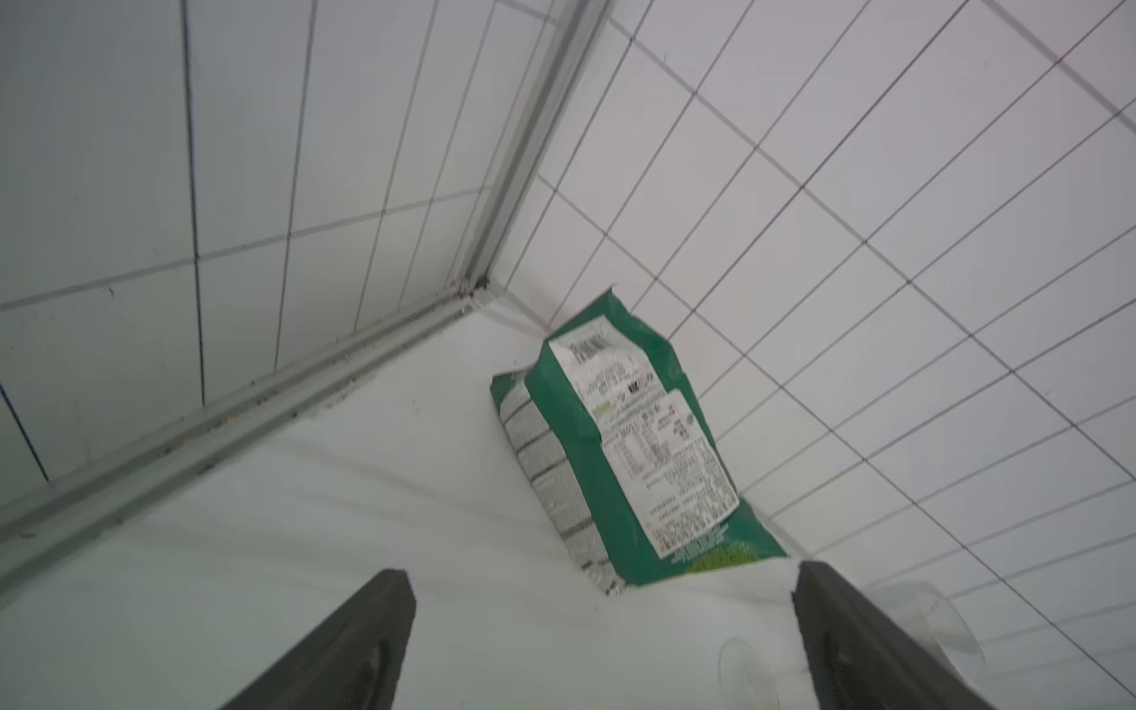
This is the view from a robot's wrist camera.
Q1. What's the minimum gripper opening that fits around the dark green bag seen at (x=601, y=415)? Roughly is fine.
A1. 15 cm

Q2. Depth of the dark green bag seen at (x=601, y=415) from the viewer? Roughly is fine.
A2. 32 cm

